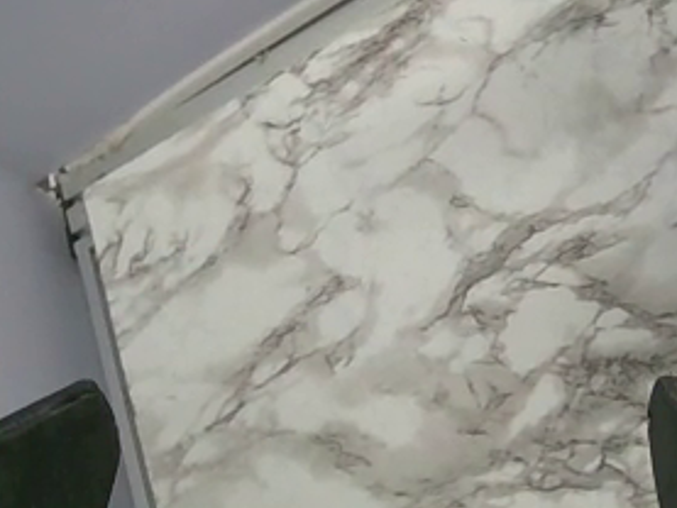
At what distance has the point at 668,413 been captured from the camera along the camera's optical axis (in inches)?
5.39

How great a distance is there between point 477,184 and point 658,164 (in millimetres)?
107

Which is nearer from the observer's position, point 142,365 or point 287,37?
point 142,365

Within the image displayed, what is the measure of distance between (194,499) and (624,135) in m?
0.335

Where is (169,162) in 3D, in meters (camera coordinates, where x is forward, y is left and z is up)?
(0.686, 0.117, 0.064)

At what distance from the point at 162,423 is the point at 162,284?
94 millimetres

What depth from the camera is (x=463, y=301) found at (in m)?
0.550

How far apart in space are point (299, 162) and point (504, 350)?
0.195 m

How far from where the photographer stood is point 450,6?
621 mm

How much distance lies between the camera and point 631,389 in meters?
0.489

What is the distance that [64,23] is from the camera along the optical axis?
64.0cm

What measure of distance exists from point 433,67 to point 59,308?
31.5cm

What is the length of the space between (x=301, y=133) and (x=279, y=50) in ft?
0.244

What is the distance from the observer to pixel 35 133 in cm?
71.5

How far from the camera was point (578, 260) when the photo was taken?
1.725ft

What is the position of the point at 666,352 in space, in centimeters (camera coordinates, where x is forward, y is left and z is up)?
(48.7, -17.1, -5.2)

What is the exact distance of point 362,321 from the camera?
0.575 meters

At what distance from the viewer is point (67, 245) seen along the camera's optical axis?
29.03 inches

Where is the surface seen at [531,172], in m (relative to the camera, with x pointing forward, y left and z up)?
(0.556, -0.113, 0.048)

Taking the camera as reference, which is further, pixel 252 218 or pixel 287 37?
pixel 287 37
